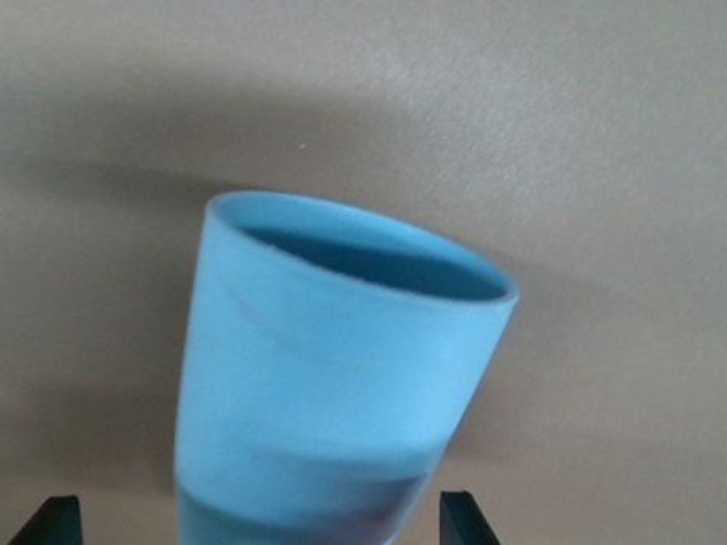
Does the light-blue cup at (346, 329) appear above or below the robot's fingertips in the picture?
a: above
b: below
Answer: a
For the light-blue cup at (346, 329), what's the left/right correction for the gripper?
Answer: Right by 1.9 cm
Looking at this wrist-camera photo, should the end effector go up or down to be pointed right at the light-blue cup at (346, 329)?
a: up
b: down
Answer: a
